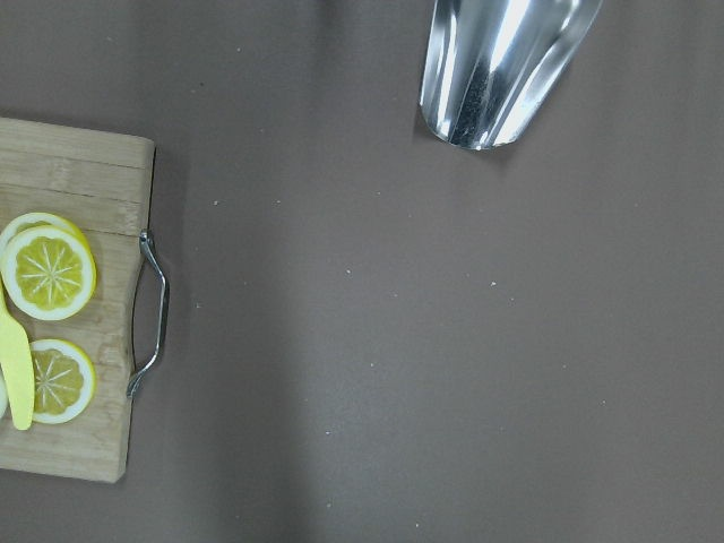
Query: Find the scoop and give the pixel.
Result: (498, 68)
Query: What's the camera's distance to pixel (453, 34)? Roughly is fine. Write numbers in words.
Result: thirty-three centimetres
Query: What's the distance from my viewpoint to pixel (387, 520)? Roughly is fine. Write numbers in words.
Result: thirty-nine centimetres
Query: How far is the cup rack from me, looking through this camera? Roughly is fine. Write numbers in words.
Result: cup rack not visible
